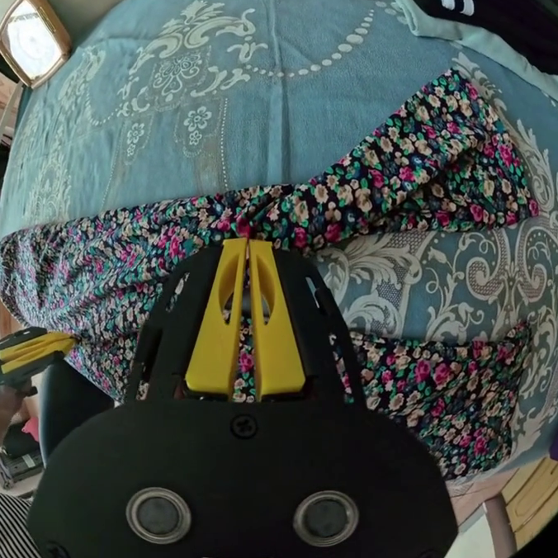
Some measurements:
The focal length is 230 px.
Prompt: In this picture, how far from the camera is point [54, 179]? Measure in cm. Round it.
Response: 33 centimeters.

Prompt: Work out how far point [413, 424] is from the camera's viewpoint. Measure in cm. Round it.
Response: 18 centimeters.

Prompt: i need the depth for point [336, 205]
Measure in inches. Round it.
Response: 7 inches.

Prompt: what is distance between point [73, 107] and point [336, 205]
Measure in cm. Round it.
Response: 64 centimeters.

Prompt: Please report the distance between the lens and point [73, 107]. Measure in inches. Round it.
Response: 12 inches.

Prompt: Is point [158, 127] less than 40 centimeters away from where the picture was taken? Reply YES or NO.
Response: YES.

